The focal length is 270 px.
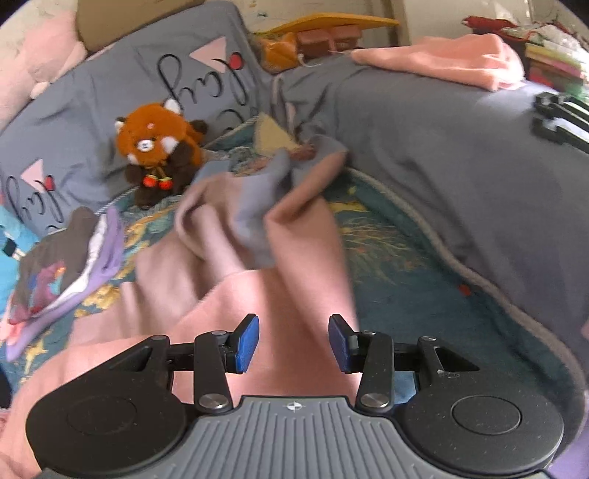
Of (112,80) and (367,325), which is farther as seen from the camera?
(112,80)

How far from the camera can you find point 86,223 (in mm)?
423

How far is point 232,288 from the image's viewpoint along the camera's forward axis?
238 mm

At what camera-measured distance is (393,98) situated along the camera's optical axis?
27.2cm

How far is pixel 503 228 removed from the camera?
0.608 ft

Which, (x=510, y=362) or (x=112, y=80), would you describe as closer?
(x=510, y=362)

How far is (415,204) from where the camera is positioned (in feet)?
1.004

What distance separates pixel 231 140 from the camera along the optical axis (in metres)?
0.623

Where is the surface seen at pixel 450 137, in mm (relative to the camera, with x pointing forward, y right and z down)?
(213, 148, -114)

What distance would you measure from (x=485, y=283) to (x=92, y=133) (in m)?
0.831

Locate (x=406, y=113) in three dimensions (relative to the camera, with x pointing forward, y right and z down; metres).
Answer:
(0.257, 0.124, -0.159)

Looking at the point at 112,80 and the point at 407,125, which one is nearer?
the point at 407,125

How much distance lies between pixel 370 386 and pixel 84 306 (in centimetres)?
46.0

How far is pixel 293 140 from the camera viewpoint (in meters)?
0.590

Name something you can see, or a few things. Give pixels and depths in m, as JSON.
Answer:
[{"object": "grey pillow", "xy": [110, 103], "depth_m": 0.487}, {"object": "pink garment", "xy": [258, 295], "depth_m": 0.236}, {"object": "red panda plush", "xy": [158, 147], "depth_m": 0.450}, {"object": "blue patterned quilt", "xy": [387, 236], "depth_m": 0.320}]

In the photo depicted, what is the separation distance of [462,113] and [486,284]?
168mm

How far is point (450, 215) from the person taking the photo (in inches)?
9.51

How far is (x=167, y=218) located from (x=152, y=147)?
0.477 ft
